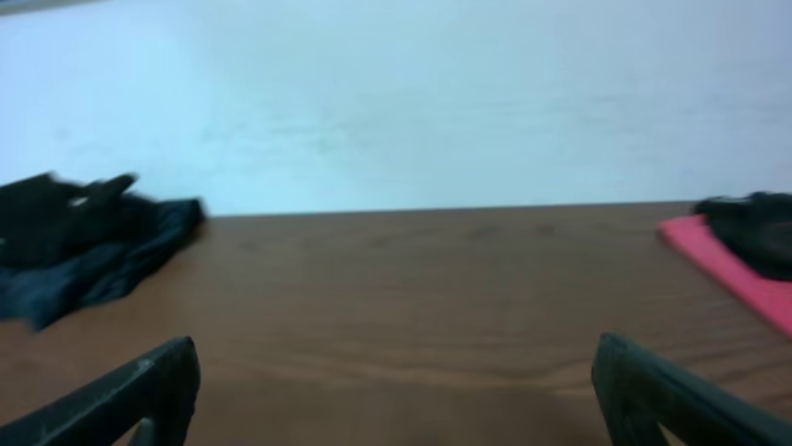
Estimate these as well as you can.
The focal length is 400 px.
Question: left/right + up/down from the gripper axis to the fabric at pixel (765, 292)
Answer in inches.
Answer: Move the gripper 13.0 inches right and 5.3 inches down.

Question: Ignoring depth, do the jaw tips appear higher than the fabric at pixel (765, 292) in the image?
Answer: No.

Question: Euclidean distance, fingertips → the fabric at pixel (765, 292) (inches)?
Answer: Looks like 16.7 inches.

